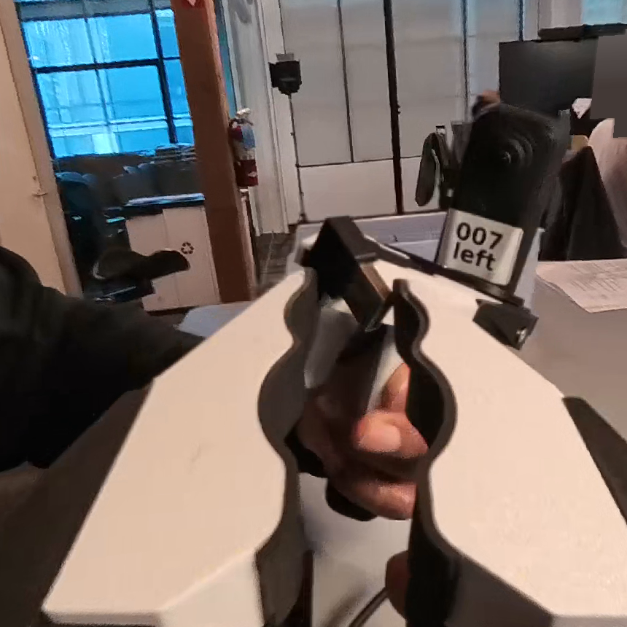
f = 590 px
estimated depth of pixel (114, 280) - 76 cm.
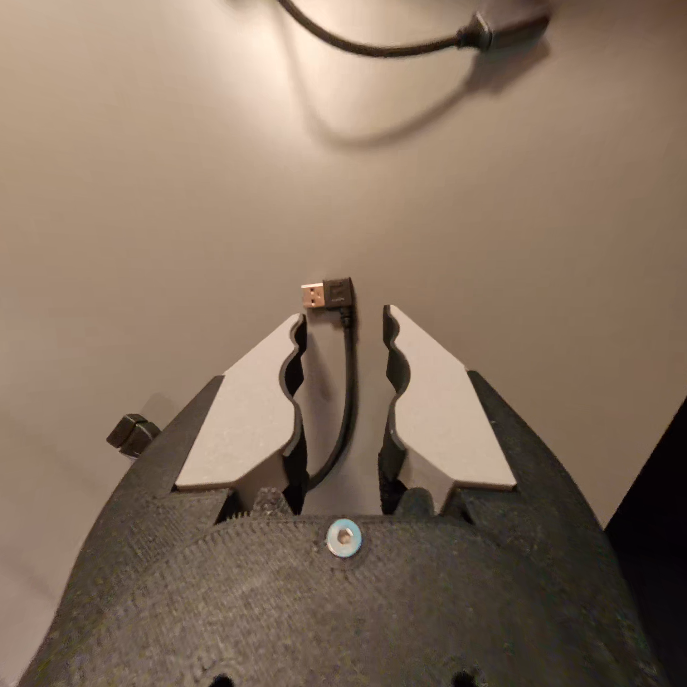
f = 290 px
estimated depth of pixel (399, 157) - 15 cm.
